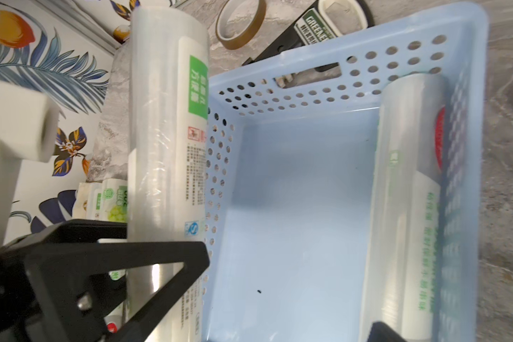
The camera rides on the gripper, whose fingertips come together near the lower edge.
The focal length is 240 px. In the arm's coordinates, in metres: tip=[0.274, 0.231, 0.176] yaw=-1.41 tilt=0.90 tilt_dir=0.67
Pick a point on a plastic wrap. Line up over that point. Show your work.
Plastic wrap: at (399, 290)
Spot straight below the gripper: (349, 304)
Error right in the picture ≈ 0.046 m
Error up in the picture ≈ 0.015 m
Picture right, in the arm's axes = (cos(yaw), sin(yaw)) = (cos(-1.41), sin(-1.41)) = (0.160, -0.987)
Picture up, in the arm's axes = (-sin(yaw), cos(yaw)) = (0.987, 0.160)
Move = error right × picture right + error up × picture up = 0.046 × (0.160, -0.987) + 0.015 × (0.987, 0.160) = (0.022, -0.043) m
Target = tip + move = (0.274, 0.231) + (0.022, -0.043) = (0.296, 0.188) m
Distance to move = √(0.022² + (-0.043)²) = 0.048 m
Lined up to begin with (within 0.02 m)? 0.048 ≥ 0.02, so no
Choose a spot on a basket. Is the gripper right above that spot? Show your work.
Basket: at (293, 140)
Spot straight below the gripper: (349, 304)
Error right in the picture ≈ -0.049 m
Error up in the picture ≈ 0.177 m
Picture right, in the arm's axes = (cos(yaw), sin(yaw)) = (cos(-1.41), sin(-1.41)) = (0.160, -0.987)
Picture up, in the arm's axes = (-sin(yaw), cos(yaw)) = (0.987, 0.160)
Move = error right × picture right + error up × picture up = -0.049 × (0.160, -0.987) + 0.177 × (0.987, 0.160) = (0.167, 0.077) m
Target = tip + move = (0.274, 0.231) + (0.167, 0.077) = (0.441, 0.308) m
Distance to move = √(0.167² + 0.077²) = 0.184 m
Lined up (within 0.02 m)? 0.184 ≥ 0.02, so no
